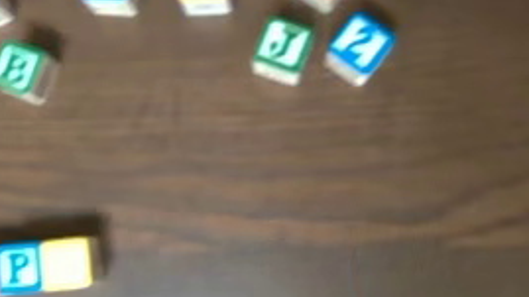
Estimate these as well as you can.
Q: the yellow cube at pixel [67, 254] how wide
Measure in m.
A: 0.031
